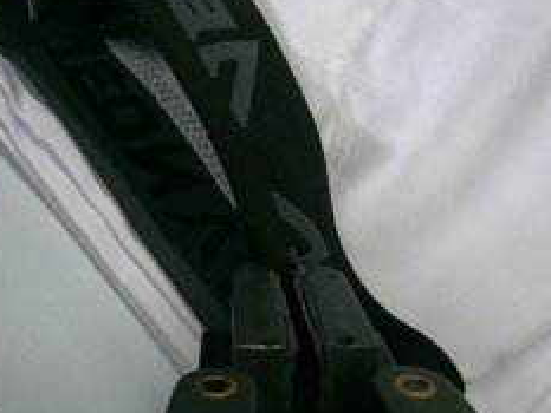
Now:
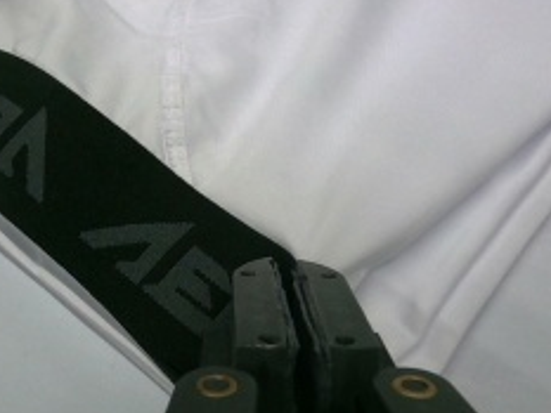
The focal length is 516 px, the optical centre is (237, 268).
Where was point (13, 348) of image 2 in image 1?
[76, 356]
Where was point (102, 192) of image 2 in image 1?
[207, 217]
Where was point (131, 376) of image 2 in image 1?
out of view
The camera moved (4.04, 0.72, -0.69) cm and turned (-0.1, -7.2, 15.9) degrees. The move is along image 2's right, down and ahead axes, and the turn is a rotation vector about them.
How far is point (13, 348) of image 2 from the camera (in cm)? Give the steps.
Match in image 1: (76, 356)
Lens distortion: small
Corrected for the turn = (76, 356) rotated by (0.1, 7.2, -15.9) degrees = (173, 384)
Parallax in x = 173 - 13 = 160 px
Pixels from centre = 173 - 237 = -64 px
Depth = (focal length * move right - pixels from centre * move ahead) / parallax = (516 * 4.04 - (-64) * (-0.69)) / 160 = (2084.64 - 44.16) / 160 = 2040.48 / 160 = 12.8 cm
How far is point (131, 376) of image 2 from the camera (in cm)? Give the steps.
Match in image 1: out of view, so can't triangulate
Depth by eye ~ 11.6 cm
